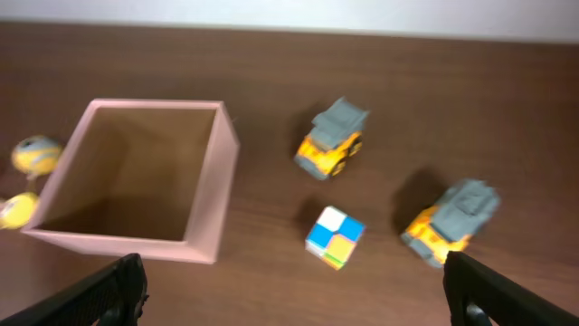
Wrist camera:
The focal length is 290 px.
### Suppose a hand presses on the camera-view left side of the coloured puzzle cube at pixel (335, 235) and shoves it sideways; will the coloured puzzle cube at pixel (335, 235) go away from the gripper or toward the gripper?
away from the gripper

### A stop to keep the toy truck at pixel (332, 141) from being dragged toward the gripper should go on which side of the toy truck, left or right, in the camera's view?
left

